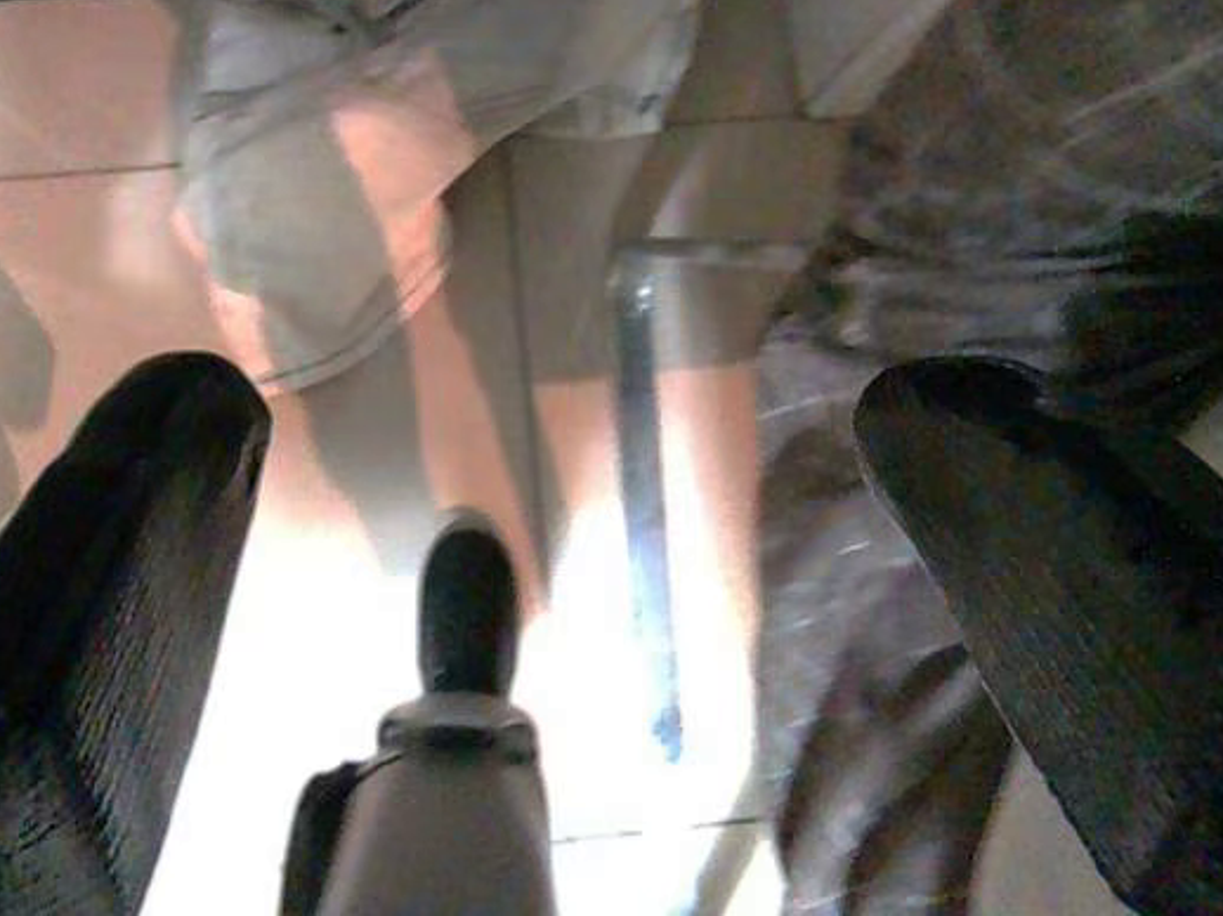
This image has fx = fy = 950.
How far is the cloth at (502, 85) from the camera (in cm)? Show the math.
Actual size ≈ 33.2 cm
Edge pixels: (186, 171), (692, 35)
Apparent size = √((692 − 186)² + (171 − 35)²) = 524 px
Depth = focal length × actual size / apparent size = 950 × 33.2 / 524 = 60.2 cm
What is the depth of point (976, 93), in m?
0.197
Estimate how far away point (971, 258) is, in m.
0.222
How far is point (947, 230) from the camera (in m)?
0.224
